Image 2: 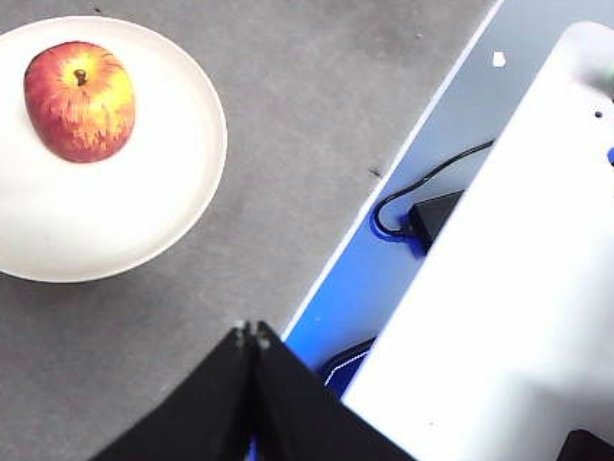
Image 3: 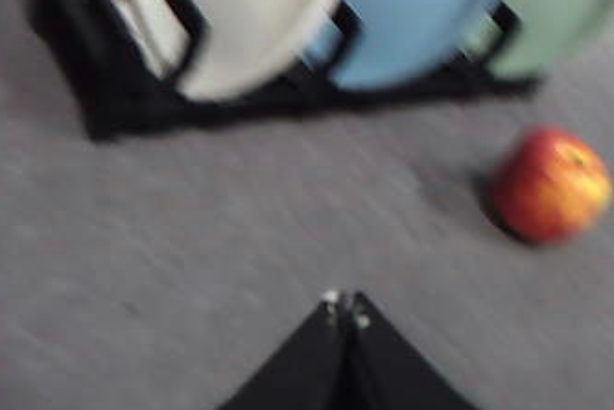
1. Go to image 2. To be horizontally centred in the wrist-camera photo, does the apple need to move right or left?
right
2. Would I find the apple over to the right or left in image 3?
right
